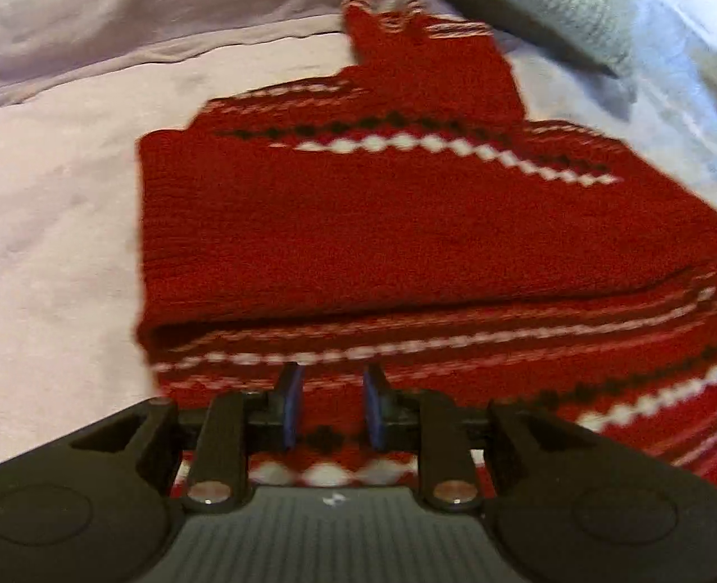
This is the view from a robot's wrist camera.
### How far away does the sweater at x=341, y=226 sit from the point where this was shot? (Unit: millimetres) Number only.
237

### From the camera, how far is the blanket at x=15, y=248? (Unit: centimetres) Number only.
22.0

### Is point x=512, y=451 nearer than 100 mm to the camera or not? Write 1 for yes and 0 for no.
1

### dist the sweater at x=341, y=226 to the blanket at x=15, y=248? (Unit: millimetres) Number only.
228

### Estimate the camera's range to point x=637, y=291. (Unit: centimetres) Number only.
25.5

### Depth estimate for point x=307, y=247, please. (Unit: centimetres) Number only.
22.7

